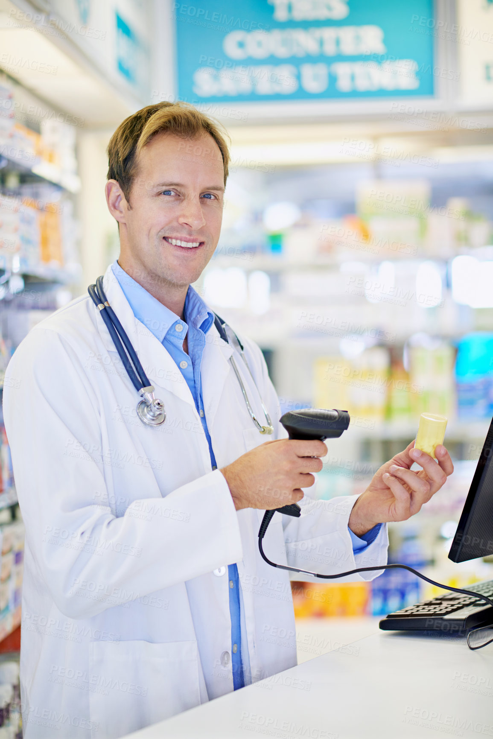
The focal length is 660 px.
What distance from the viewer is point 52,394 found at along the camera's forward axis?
1228 mm

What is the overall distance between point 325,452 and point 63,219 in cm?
206

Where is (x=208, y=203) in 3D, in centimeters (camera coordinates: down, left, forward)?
(-40, 9, 158)

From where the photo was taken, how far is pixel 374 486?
56.7 inches

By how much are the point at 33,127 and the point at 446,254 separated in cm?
212

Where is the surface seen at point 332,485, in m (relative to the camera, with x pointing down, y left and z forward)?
(0.62, -0.46, 3.53)

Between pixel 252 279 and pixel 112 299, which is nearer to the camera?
pixel 112 299

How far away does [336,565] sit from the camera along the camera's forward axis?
5.00ft

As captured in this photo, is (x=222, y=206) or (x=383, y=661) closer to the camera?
(x=383, y=661)

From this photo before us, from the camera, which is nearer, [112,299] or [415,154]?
[112,299]

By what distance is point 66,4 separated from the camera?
2312mm

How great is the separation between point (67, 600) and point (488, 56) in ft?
10.2

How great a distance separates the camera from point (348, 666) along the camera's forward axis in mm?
1154

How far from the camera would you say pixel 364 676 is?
43.6 inches

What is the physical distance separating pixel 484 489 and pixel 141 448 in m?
0.67

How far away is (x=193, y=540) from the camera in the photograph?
118 cm

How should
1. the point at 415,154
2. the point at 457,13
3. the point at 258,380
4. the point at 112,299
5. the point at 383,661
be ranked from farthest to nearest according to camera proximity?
1. the point at 415,154
2. the point at 457,13
3. the point at 258,380
4. the point at 112,299
5. the point at 383,661

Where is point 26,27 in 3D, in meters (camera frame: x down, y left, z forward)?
(-1.11, 0.71, 2.12)

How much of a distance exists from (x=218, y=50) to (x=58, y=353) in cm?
239

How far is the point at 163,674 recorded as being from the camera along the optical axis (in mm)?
1223

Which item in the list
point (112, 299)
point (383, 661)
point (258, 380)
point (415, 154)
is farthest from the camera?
point (415, 154)

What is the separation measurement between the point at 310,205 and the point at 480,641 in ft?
11.0

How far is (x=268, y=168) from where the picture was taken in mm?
3748
